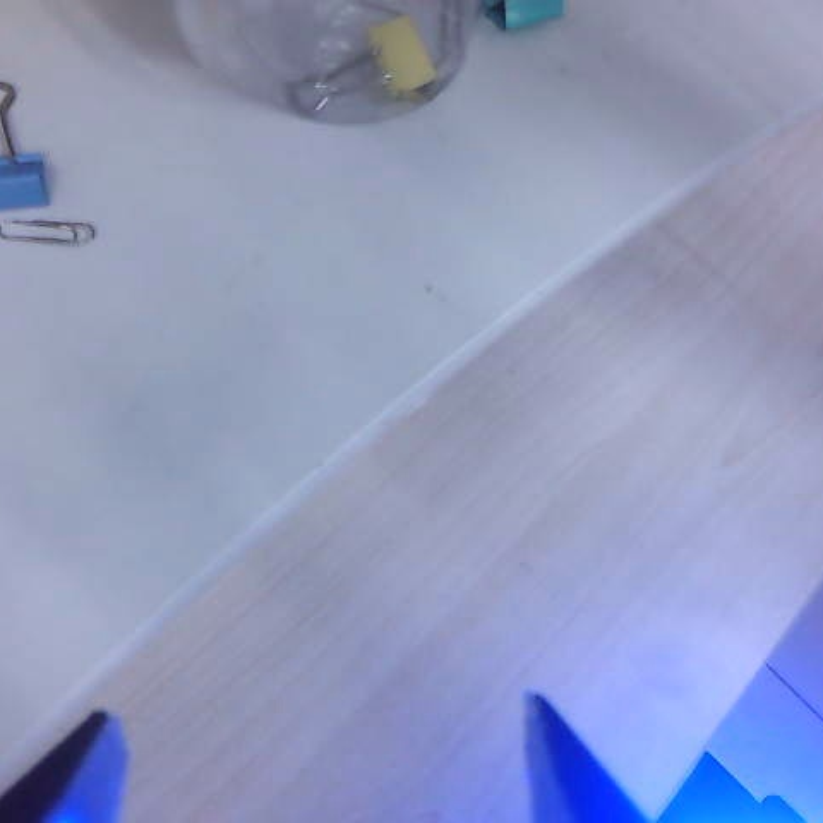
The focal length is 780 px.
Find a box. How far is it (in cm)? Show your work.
Position in the image: (323, 54)
Edge pixels: (198, 62), (463, 62)
Size in pixels = 463 - 198 = 265 px
True size ≈ 9.6 cm
Distance = focal length · true size / size in pixels = 780 · 9.6 / 265 = 28.3 cm
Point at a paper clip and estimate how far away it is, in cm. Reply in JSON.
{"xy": [48, 228], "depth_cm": 23.9}
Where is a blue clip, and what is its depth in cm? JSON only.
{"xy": [0, 174], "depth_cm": 23.6}
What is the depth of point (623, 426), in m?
0.315
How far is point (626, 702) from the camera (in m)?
0.275
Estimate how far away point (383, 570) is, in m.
0.278
